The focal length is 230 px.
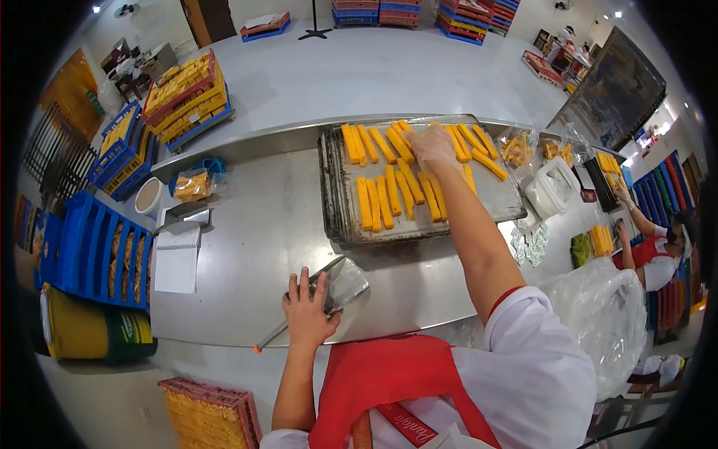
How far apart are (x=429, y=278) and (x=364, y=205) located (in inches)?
10.80

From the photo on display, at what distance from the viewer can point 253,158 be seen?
2.200 feet

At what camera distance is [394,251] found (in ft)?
1.96

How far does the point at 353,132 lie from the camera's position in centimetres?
55.3

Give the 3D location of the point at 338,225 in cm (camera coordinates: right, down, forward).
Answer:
(-5.7, -1.3, 50.2)

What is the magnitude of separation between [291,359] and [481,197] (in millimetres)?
563

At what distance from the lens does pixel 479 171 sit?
0.54 meters

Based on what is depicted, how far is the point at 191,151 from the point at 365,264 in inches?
70.89

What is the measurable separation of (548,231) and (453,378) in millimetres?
729

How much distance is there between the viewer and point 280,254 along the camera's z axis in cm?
58.5

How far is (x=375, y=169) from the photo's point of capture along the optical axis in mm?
541

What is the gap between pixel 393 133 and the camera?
554mm

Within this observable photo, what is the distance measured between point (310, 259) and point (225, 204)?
339 millimetres

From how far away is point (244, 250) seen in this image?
1.906ft

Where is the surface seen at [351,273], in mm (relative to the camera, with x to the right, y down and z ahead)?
(-33, 106, 562)

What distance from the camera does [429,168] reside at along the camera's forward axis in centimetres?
43.0

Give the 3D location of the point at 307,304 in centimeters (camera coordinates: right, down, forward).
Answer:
(-11.5, 15.0, 44.1)

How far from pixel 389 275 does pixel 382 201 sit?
0.21 m
